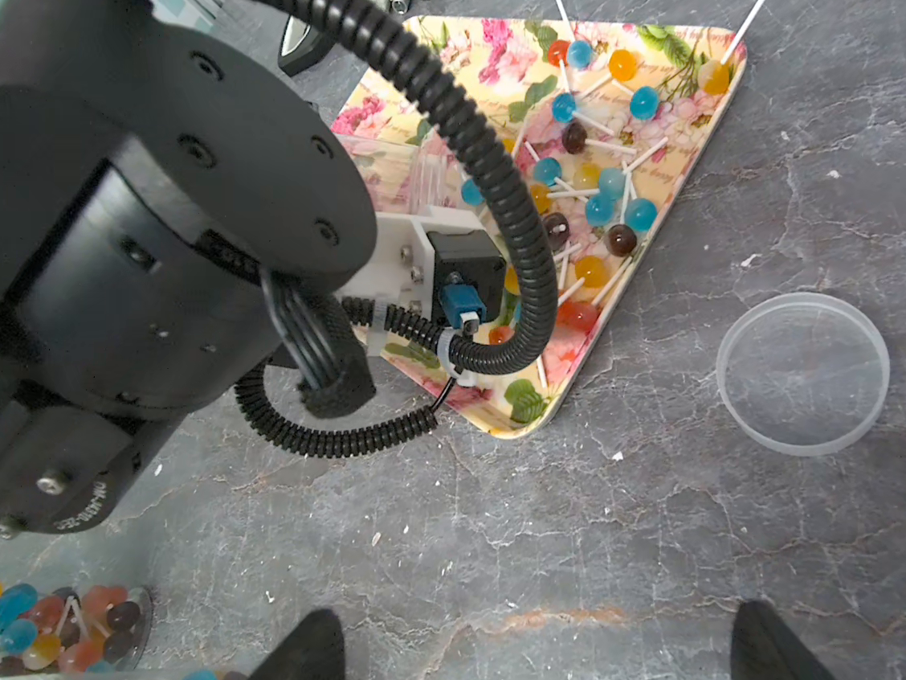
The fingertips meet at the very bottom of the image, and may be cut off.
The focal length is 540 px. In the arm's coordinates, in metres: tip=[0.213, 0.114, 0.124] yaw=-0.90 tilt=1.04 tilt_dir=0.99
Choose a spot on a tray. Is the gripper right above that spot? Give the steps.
Tray: pixel (523, 419)
Spot straight below the gripper: (697, 656)
Offset right in the image ≈ -0.067 m
Offset up in the image ≈ 0.090 m
Image right, in the arm's axes = (cos(yaw), sin(yaw)) = (cos(-0.90), sin(-0.90)) = (0.622, -0.783)
Image up, in the arm's axes = (-sin(yaw), cos(yaw)) = (0.783, 0.622)
Move = offset right * image right + offset up * image up = -0.067 * (0.622, -0.783) + 0.090 * (0.783, 0.622) = (0.029, 0.108) m
Goal = tip + move = (0.213, 0.114) + (0.029, 0.108) = (0.242, 0.222) m
Distance to move = sqrt(0.029^2 + 0.108^2) = 0.112 m
Lined up (within 0.02 m)? 0.112 >= 0.02, so no
